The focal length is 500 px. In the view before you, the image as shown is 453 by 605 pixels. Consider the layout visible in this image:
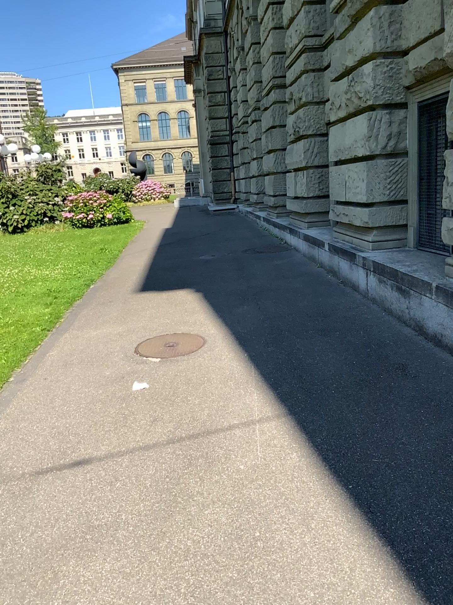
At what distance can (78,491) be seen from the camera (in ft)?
8.46

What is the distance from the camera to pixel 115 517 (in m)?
2.35

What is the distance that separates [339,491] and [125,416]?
5.22 feet

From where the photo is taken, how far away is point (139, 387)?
382 cm

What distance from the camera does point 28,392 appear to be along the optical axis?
156 inches

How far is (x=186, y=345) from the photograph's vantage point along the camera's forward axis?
15.4 ft

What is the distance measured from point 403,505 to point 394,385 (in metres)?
1.28

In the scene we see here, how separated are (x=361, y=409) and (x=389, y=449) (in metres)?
0.49

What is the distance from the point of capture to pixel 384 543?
6.60 feet

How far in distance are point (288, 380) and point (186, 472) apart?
4.13ft

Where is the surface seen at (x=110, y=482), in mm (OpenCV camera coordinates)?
(-603, 978, 2637)

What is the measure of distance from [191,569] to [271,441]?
3.31 ft

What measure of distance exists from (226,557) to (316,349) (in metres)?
2.37

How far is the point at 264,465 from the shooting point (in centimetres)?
265

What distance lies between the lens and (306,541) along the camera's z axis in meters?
2.08

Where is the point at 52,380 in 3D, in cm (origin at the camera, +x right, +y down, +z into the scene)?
(-143, 70, 412)

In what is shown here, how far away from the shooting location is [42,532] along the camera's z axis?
90.4 inches

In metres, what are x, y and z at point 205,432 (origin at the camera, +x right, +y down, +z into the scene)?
(-0.12, 0.84, 3.07)
